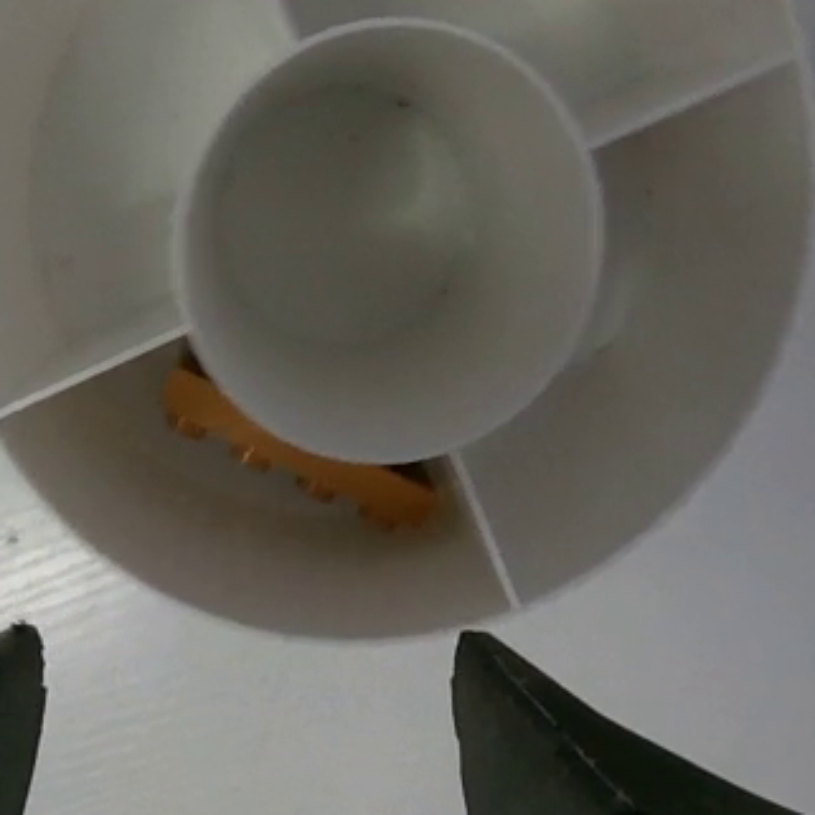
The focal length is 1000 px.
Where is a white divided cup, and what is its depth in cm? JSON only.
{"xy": [392, 209], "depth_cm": 22.8}
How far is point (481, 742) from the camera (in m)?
0.128
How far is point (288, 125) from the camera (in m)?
0.222
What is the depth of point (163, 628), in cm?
29.1
